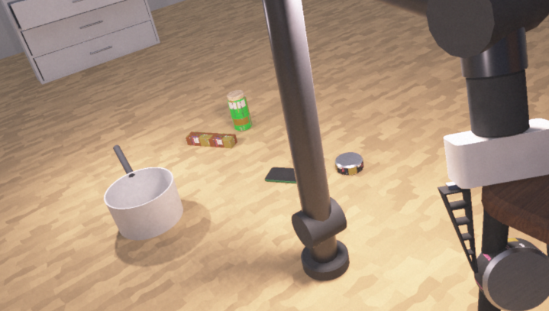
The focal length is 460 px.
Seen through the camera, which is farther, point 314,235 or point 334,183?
point 334,183

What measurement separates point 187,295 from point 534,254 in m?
0.775

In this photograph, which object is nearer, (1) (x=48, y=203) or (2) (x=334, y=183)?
(2) (x=334, y=183)

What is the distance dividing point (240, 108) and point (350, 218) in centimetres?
67.6

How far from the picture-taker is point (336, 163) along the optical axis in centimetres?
137.5

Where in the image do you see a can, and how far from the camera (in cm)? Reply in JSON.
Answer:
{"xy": [516, 276], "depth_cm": 53.5}

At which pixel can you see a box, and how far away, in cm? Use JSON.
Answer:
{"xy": [211, 140], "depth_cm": 165.7}

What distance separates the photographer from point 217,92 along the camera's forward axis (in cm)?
211.7

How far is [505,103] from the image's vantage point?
0.475 metres

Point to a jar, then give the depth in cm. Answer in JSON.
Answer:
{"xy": [239, 110], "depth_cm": 168.9}

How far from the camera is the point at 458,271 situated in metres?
0.991

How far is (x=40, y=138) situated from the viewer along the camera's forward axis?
2.039 metres

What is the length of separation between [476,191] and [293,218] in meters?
0.527

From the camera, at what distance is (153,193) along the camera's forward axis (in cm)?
143.7

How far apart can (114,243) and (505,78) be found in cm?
112.6

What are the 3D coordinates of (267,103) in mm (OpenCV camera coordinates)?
(-29, -219, 1914)

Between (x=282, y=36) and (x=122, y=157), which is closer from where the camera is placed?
(x=282, y=36)

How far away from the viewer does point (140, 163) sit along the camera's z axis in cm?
167.3

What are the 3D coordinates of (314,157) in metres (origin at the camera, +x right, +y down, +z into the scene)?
(0.078, 0.003, 0.891)

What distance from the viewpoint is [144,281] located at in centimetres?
114.2
